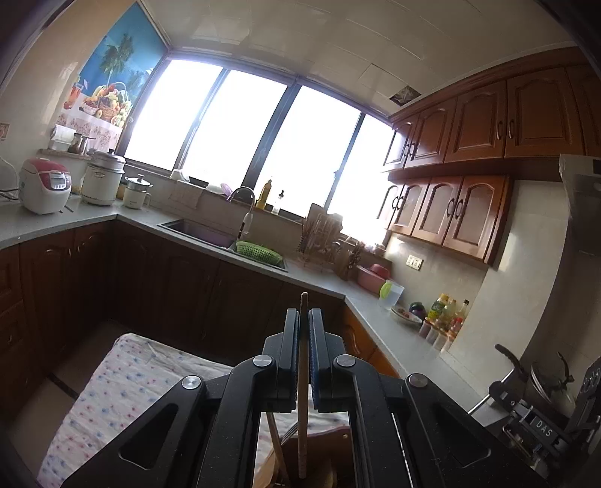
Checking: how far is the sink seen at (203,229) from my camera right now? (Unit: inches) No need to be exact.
57 in.
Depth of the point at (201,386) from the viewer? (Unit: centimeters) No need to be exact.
6 cm.
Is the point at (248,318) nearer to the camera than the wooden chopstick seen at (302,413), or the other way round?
The wooden chopstick seen at (302,413).
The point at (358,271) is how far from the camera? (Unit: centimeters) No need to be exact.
169 cm.
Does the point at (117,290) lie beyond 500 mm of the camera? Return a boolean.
True
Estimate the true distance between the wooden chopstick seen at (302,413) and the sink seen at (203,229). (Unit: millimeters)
1518 mm.
